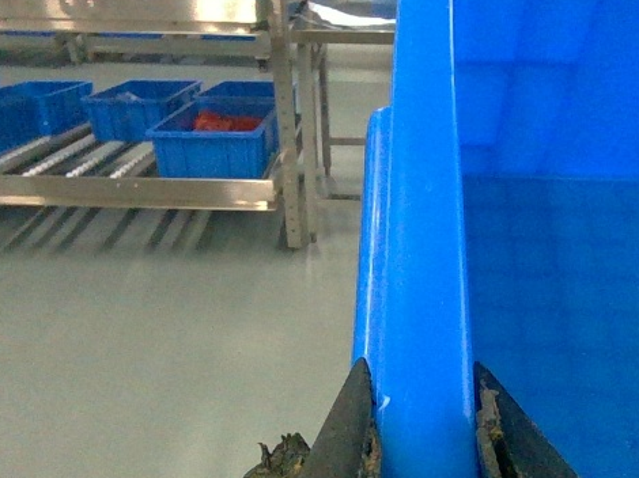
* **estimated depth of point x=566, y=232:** 289 millimetres
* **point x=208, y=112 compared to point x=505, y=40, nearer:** point x=505, y=40
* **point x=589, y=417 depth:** 227 millimetres
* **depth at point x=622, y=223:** 281 millimetres
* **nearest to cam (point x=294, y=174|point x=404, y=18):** point x=404, y=18
